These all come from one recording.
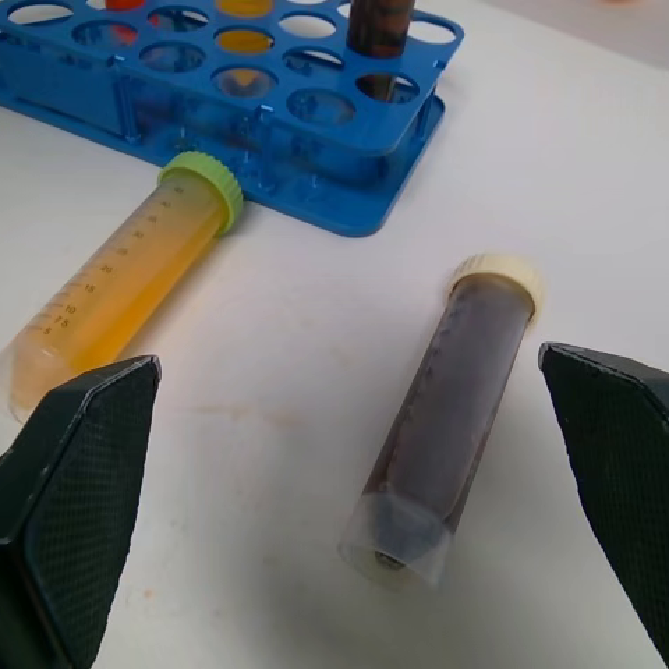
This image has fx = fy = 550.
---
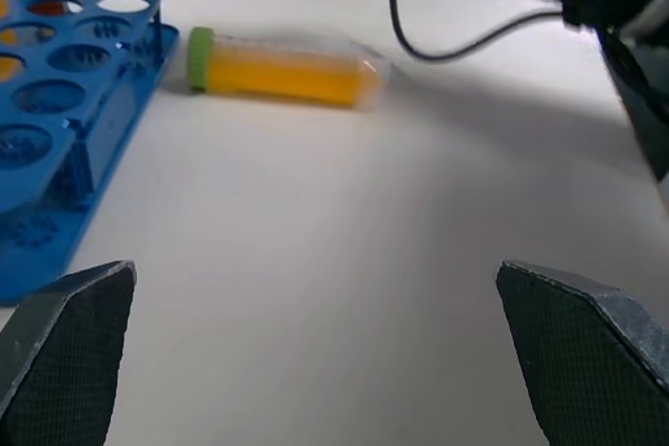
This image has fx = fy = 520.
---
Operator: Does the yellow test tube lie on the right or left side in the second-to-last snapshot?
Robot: left
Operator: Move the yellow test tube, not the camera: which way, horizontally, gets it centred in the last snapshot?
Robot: right
